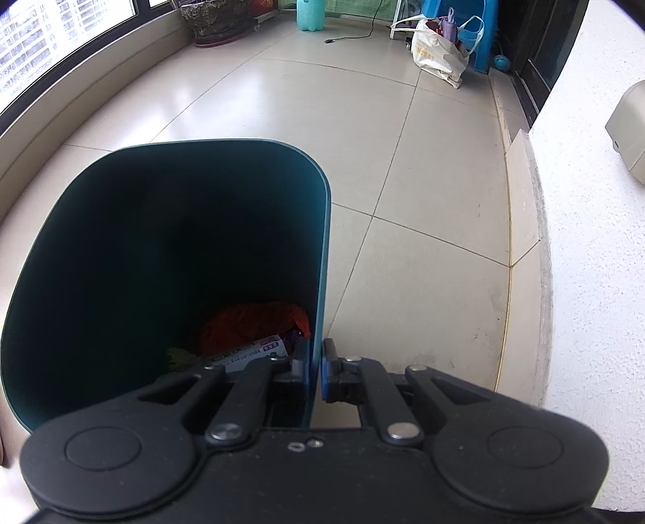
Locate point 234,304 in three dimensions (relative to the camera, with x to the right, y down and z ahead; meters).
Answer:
(-0.102, 0.040, 0.369)

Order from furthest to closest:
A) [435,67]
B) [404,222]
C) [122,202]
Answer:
[435,67] → [404,222] → [122,202]

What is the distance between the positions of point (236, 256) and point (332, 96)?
623mm

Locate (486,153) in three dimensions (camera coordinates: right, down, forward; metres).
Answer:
(0.422, -0.296, 0.614)

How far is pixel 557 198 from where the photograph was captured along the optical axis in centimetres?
36.7

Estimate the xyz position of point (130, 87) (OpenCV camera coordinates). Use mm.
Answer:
(-685, -688, 792)

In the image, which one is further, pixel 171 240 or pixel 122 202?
pixel 171 240

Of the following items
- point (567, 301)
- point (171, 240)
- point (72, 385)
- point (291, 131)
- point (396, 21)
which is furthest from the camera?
point (396, 21)

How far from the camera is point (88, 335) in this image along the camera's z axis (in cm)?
19.2

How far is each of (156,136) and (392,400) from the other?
79.5 cm

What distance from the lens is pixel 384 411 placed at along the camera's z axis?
63mm

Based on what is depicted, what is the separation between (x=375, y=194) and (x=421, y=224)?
4.00 inches

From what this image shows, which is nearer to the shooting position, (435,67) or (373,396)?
(373,396)

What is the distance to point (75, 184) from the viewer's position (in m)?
0.162

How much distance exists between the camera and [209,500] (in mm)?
36

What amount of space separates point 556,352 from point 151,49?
4.876 ft

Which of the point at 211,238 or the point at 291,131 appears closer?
the point at 211,238

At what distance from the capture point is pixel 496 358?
0.395 metres

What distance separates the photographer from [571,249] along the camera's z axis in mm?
309

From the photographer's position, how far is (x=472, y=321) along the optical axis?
16.66 inches

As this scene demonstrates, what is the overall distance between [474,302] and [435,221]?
16.3 centimetres

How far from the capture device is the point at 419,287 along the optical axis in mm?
450

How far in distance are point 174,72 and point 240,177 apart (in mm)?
1011
